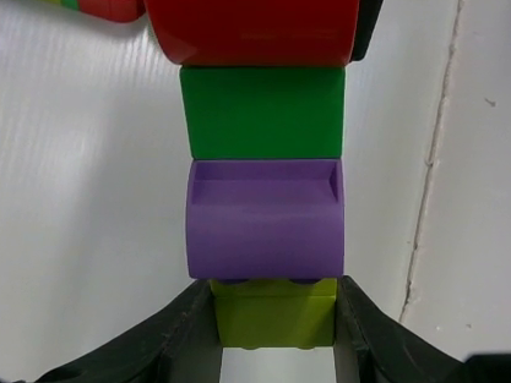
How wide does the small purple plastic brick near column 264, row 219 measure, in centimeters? around 3.2 cm
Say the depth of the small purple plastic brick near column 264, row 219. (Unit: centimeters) around 9.6 cm
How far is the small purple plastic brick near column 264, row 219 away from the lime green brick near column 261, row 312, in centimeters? around 3.9 cm
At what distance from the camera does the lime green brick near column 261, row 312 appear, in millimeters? around 127 mm
